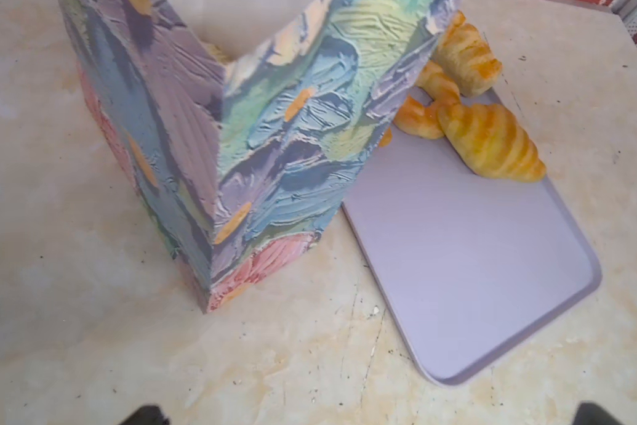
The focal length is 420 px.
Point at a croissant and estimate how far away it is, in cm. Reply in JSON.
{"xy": [484, 132], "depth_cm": 44.4}
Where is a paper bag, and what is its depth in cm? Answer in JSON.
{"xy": [258, 140], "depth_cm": 16.3}
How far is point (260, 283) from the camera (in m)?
0.351
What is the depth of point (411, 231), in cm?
42.1
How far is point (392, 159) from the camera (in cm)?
45.1
